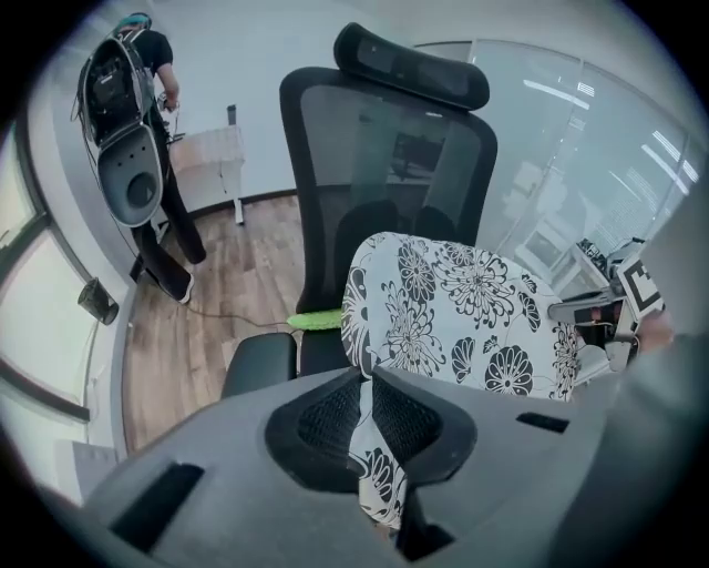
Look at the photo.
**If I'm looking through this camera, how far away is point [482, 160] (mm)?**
Point [482, 160] sits about 314 millimetres away.

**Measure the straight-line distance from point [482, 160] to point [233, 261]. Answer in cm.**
Somewhere around 152.3 centimetres.

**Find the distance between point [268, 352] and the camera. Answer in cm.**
Depth: 17.9 centimetres.

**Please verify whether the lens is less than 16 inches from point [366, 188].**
Yes.

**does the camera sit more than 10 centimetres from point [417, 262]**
Yes.

